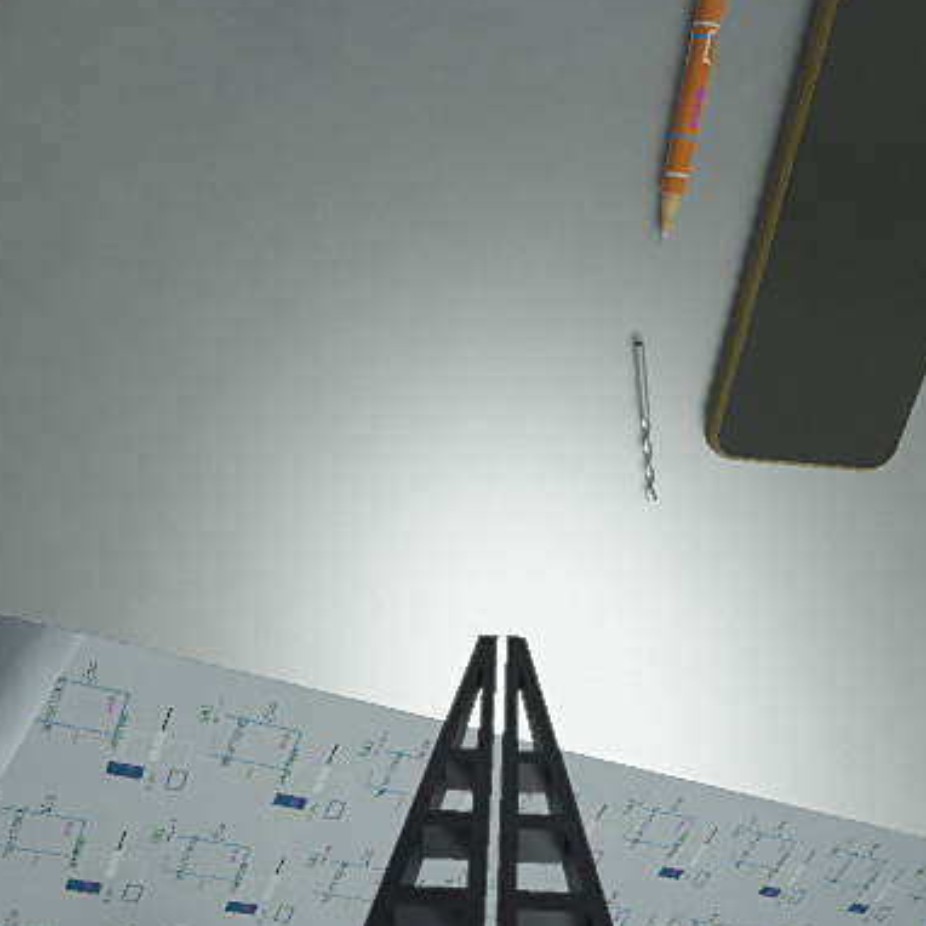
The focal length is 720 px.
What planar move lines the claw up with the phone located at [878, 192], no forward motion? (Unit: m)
Right by 0.114 m and up by 0.062 m.
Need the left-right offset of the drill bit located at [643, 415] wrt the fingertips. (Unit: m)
Right by 0.045 m.
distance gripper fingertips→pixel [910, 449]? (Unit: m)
Roughly 0.217 m.
